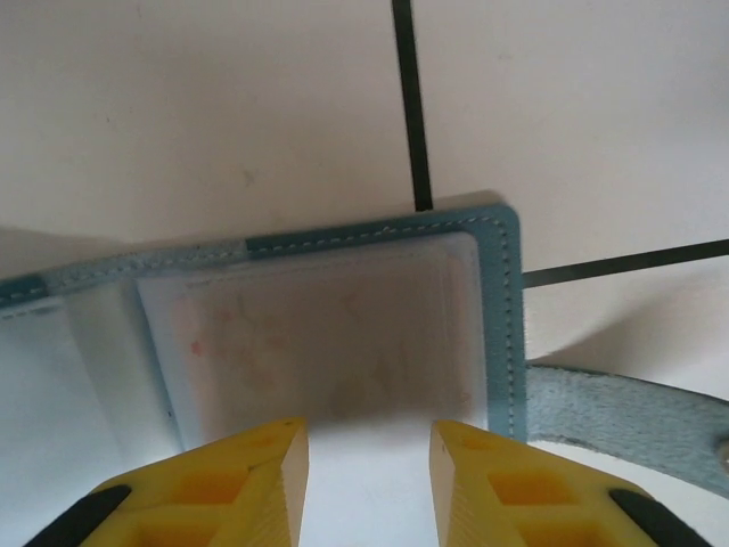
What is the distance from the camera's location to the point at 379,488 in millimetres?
111

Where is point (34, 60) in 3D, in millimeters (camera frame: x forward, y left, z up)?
(85, 62, 41)

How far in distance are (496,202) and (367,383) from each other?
0.160 feet

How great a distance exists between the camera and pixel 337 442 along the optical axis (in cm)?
10.4

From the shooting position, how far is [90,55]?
8.5 cm

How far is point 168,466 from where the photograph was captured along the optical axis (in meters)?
0.069

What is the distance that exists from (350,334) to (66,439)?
6.2cm

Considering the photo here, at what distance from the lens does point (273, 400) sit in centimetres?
10.0

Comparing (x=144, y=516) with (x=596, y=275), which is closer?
(x=144, y=516)

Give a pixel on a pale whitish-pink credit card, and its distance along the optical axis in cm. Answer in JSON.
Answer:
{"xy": [332, 343], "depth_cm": 9.7}

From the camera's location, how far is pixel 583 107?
0.093 m

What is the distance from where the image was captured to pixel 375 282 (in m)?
0.094

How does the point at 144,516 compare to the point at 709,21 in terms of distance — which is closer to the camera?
the point at 144,516

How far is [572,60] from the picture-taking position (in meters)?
0.090

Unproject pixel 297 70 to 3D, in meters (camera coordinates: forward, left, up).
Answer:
(0.088, 0.013, 0.040)

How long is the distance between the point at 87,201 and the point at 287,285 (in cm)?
4.5

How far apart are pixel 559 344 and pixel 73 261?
114 mm
